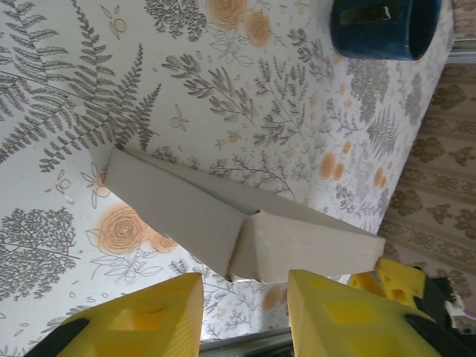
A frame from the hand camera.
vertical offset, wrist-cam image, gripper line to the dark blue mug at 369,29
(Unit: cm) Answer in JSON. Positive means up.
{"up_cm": 8.1}
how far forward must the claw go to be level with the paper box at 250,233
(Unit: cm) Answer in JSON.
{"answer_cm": 2.2}
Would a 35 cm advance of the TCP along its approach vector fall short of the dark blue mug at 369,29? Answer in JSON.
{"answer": false}
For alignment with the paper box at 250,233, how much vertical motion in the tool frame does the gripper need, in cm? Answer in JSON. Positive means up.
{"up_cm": 0.4}
